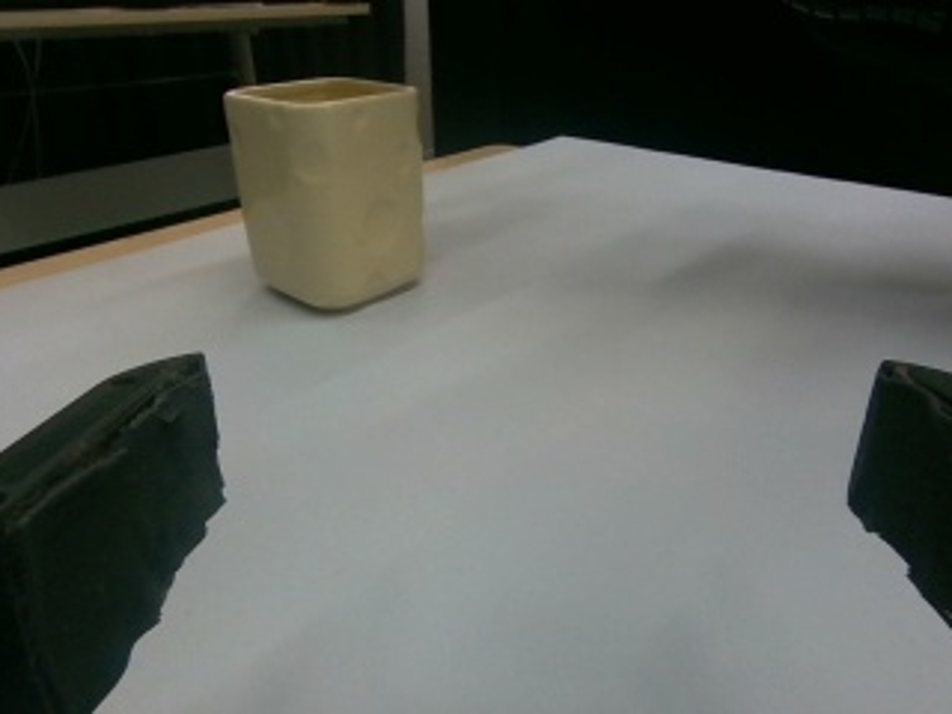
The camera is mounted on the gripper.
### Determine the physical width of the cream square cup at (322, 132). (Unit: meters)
0.10 meters.

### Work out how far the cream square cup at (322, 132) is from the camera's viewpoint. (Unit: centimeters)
31 centimeters.

